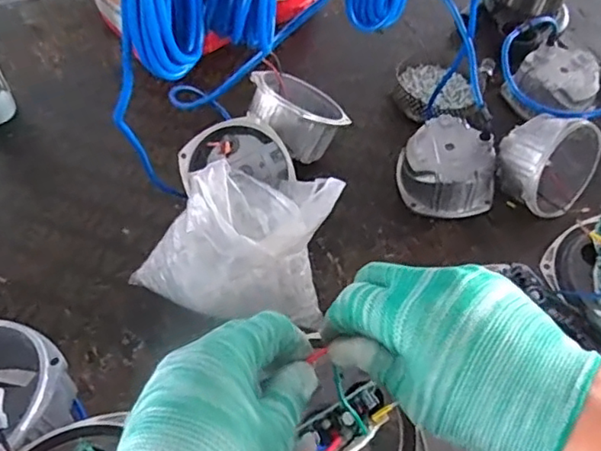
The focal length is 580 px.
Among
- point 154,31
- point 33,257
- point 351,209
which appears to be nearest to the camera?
point 154,31

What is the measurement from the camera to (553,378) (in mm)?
263

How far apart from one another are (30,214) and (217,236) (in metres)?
0.35

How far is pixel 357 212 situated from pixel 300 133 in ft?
0.45

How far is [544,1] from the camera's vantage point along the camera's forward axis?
100.9 centimetres

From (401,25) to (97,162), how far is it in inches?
24.08

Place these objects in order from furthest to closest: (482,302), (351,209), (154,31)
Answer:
1. (351,209)
2. (154,31)
3. (482,302)

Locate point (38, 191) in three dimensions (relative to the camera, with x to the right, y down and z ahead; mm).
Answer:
(-361, -47, 798)

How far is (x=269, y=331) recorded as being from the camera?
30.6 centimetres

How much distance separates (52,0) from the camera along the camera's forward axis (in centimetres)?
105.6

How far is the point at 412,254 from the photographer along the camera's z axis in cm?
78.2

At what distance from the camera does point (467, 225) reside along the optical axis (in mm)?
808

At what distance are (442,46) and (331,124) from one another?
37.4 centimetres

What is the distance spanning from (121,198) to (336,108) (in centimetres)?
33.1

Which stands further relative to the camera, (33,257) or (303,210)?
(33,257)

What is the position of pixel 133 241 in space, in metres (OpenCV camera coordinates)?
(-0.215, 0.020, 0.742)

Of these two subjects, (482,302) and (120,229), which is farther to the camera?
(120,229)

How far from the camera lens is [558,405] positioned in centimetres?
25.8

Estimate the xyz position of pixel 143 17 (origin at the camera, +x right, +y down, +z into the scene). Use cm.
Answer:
(-12.1, -16.0, 44.6)

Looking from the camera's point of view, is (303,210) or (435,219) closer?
(303,210)

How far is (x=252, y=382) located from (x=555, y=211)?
0.63 m

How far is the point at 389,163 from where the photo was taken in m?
0.85

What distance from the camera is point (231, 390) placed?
10.50 inches
